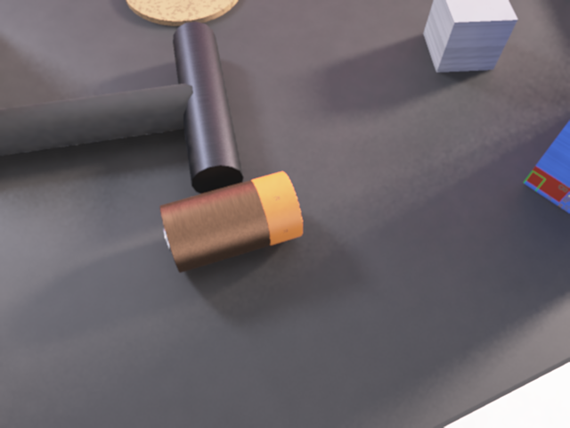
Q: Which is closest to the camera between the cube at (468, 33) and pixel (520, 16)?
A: cube at (468, 33)
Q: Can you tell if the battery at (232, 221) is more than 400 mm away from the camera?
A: No
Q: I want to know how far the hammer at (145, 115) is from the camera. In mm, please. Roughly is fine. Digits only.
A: 264
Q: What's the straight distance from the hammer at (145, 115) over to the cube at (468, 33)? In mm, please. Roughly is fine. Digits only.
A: 193
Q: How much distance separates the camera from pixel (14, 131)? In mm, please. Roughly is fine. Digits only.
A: 255
